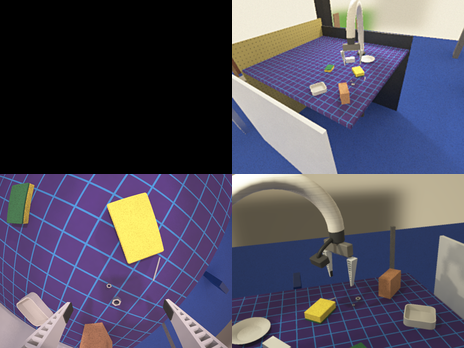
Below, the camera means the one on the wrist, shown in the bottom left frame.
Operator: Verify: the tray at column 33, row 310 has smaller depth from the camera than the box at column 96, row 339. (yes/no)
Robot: no
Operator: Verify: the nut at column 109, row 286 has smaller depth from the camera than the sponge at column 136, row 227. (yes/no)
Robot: no
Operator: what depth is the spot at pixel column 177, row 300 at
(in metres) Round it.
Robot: 0.27 metres
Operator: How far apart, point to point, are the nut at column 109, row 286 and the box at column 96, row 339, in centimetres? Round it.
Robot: 14 centimetres
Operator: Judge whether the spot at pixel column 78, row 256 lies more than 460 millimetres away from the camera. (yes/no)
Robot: no
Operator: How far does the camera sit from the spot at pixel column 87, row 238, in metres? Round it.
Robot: 0.21 metres
